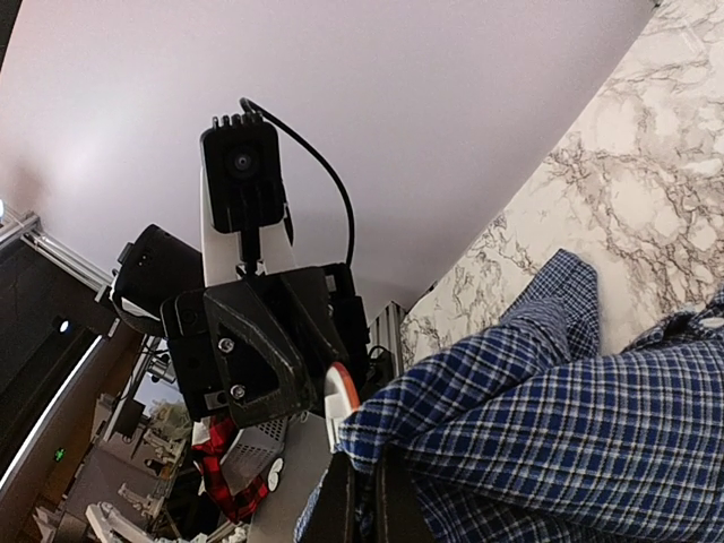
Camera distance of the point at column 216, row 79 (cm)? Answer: 51.2 centimetres
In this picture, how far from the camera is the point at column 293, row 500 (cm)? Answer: 58.7 centimetres
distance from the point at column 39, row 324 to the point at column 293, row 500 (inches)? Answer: 183.1 inches
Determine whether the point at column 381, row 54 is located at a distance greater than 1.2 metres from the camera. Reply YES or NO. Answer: NO
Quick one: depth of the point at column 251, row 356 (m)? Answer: 0.161 metres
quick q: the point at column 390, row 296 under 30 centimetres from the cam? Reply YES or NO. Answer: NO
